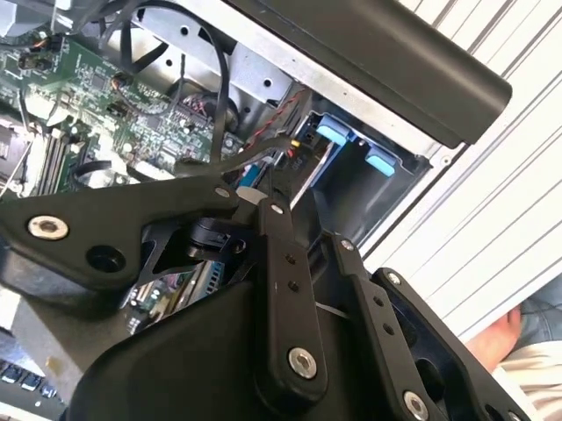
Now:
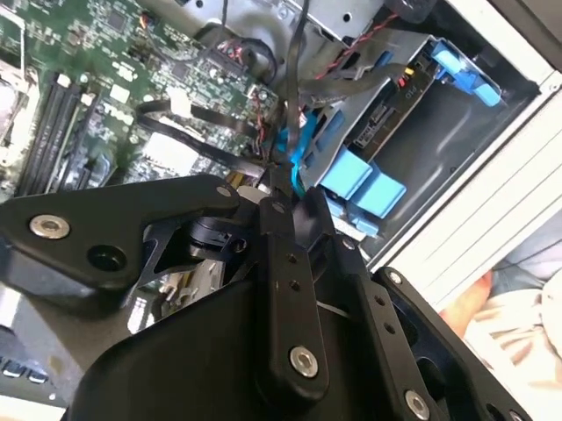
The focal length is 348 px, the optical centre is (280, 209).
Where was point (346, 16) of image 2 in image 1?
[267, 81]
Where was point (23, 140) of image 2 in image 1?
[34, 180]
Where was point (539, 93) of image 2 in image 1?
[431, 166]
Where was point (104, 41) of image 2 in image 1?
[90, 99]
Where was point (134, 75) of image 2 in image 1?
[116, 126]
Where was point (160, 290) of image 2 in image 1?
[150, 312]
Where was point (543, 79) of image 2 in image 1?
[432, 153]
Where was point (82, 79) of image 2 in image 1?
[73, 130]
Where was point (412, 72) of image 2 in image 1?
[298, 144]
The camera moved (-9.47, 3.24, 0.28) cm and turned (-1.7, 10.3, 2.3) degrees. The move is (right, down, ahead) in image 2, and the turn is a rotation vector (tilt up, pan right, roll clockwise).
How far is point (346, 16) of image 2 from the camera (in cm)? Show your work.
In image 1: (267, 81)
Lens distortion: small
With the camera's turn undone = (267, 81) rotated by (1.7, -10.3, -2.3) degrees = (197, 68)
Disparity in x = 197 - 346 = -149 px
Pixels from centre = 197 - 280 = -83 px
Depth = (focal length * move right - pixels from centre * move ahead) / disparity = (348 * (-9.47) - (-83) * 0.28) / (-149) = (-3295.56 - (-23.24)) / (-149) = -3272.32 / (-149) = 22.0 cm
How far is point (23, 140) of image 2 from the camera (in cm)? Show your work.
In image 1: (34, 180)
Lens distortion: small
With the camera's turn undone = (34, 180) rotated by (1.7, -10.3, -2.3) degrees = (-77, 177)
Disparity in x = -77 - 23 = -100 px
Pixels from centre = -77 - 280 = -357 px
Depth = (focal length * move right - pixels from centre * move ahead) / disparity = (348 * (-9.47) - (-357) * 0.28) / (-100) = (-3295.56 - (-99.96)) / (-100) = -3195.6 / (-100) = 32.0 cm
